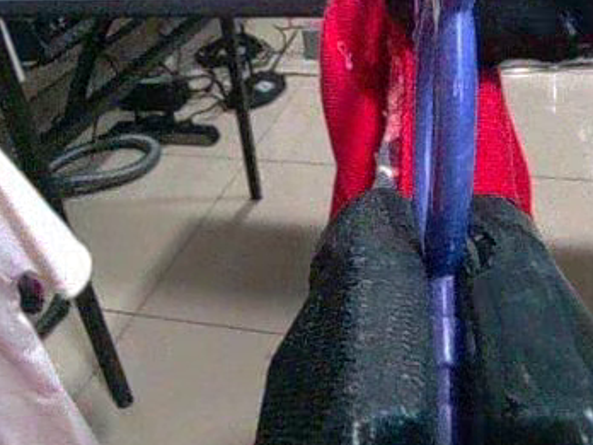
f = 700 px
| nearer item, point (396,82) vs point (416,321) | point (416,321) |
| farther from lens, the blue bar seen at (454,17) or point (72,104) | point (72,104) |
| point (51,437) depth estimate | 69 centimeters |
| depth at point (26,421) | 67 centimeters |
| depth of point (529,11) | 16 centimeters |
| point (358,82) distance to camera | 18 centimeters |
